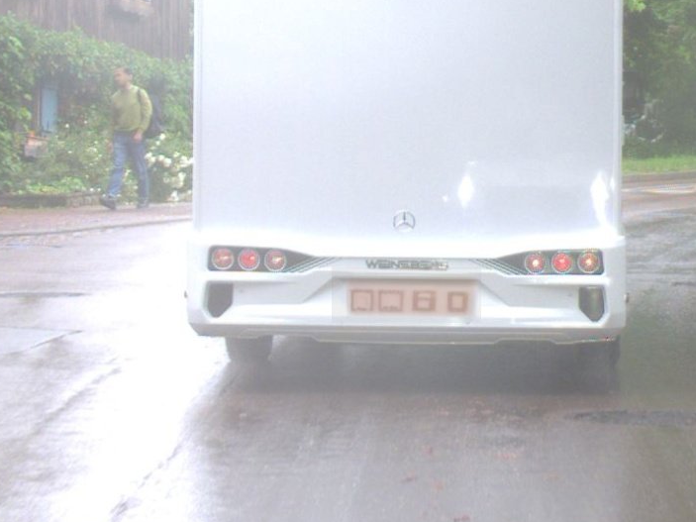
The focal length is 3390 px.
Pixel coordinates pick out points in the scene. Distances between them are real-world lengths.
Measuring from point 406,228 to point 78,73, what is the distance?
31.3 metres

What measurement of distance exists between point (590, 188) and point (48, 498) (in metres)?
4.79

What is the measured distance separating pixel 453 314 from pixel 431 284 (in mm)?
204

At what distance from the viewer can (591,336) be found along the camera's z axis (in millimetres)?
16821

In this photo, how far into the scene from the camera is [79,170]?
45.8 meters

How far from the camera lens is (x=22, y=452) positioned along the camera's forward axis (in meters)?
14.3

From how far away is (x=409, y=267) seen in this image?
1688cm

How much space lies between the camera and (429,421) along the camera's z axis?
55.2ft

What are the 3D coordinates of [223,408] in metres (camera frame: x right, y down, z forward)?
(-0.62, 0.72, 16.84)

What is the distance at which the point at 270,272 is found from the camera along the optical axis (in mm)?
16927

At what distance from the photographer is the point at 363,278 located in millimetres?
16884

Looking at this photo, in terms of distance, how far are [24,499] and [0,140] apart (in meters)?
31.4

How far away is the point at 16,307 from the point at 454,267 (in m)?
6.81

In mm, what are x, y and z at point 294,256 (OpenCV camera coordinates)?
(-267, -25, 16868)

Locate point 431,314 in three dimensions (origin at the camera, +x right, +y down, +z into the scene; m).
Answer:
(0.41, 0.26, 16.83)

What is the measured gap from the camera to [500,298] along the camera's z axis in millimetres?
16871

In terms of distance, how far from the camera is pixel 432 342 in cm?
1692

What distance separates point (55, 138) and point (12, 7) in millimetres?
2440
